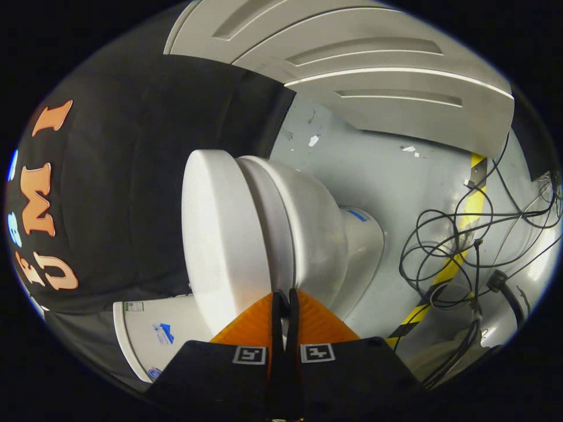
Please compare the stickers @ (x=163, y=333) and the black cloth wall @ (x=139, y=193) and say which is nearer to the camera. the stickers
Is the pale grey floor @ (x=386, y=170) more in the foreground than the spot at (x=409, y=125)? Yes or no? no
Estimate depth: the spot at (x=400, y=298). about 43.9 cm
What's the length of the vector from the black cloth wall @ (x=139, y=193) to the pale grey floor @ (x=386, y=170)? about 94.9 cm
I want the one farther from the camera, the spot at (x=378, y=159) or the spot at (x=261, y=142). the spot at (x=261, y=142)
